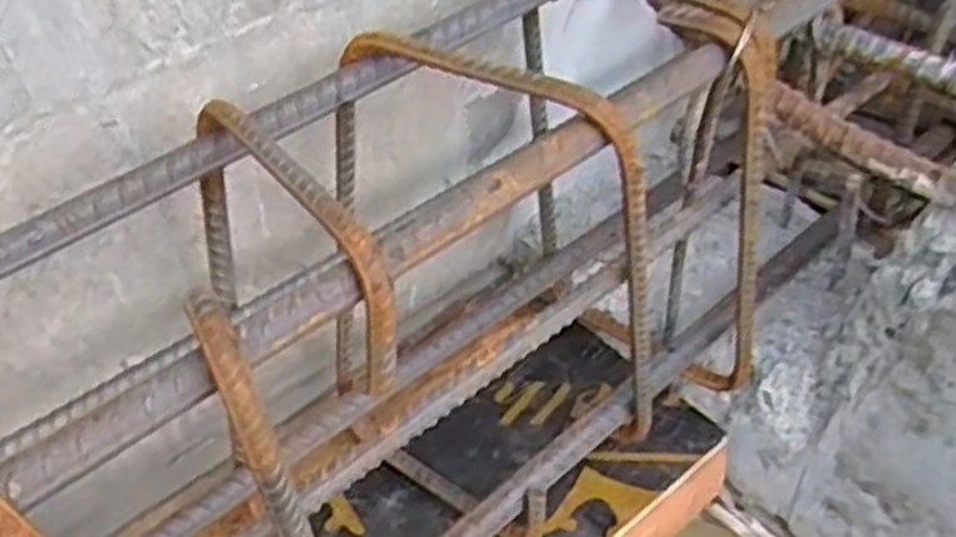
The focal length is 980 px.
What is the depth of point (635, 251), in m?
0.48
